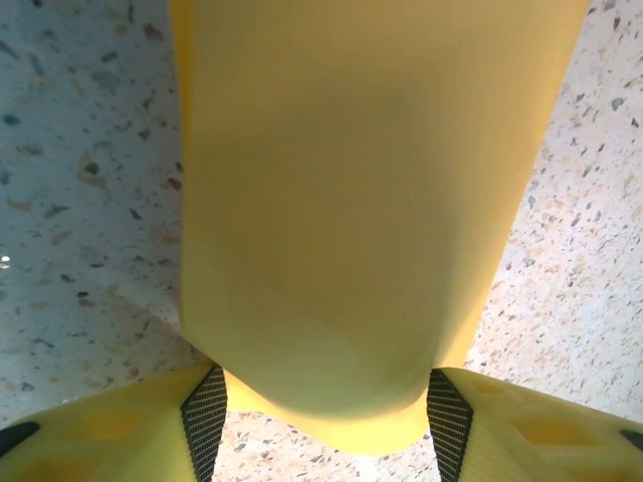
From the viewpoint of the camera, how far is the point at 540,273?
0.124 m

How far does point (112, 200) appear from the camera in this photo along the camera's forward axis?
0.067 m

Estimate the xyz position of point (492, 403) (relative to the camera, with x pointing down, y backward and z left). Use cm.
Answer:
(2.9, -7.0, -3.1)

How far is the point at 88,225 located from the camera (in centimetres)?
6.7

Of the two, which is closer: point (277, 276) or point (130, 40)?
point (130, 40)

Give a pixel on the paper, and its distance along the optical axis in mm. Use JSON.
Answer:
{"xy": [352, 201], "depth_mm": 83}

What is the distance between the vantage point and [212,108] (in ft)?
0.215

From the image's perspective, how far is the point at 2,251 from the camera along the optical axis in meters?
0.064

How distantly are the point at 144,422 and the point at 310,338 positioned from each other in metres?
0.043

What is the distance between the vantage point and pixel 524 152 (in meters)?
0.096

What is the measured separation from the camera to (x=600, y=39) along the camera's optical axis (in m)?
0.090

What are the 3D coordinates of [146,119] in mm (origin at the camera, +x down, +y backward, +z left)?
(-20, -63, 29)

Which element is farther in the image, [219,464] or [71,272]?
[219,464]

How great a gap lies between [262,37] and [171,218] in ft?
0.116

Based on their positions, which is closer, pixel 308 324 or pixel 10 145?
pixel 10 145

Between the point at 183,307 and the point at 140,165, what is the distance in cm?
3.1

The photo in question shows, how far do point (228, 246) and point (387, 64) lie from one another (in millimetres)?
46

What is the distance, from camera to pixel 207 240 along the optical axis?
76mm
